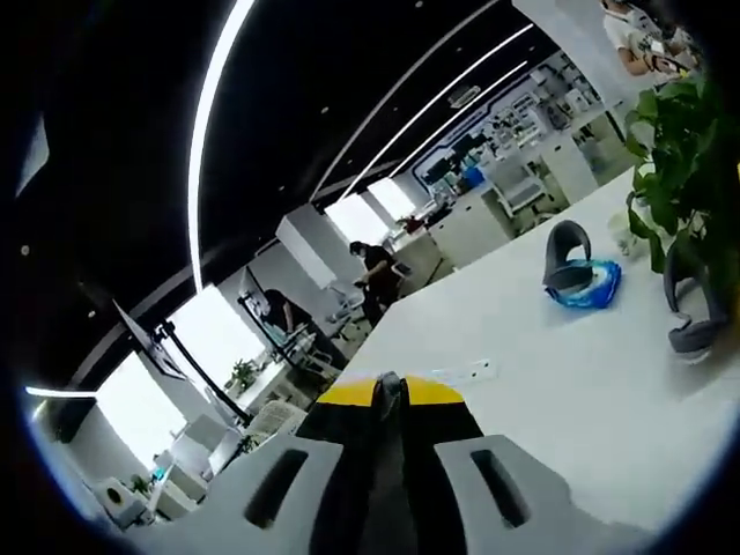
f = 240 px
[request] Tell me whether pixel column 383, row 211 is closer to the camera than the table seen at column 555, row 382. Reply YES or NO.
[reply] NO
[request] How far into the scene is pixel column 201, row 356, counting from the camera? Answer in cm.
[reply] 324.3 cm
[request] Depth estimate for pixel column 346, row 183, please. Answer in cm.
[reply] 507.7 cm
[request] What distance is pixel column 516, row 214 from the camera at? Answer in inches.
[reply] 87.6 in
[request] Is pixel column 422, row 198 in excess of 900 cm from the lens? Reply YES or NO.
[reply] NO
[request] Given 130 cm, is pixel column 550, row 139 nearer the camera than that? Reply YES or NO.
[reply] NO
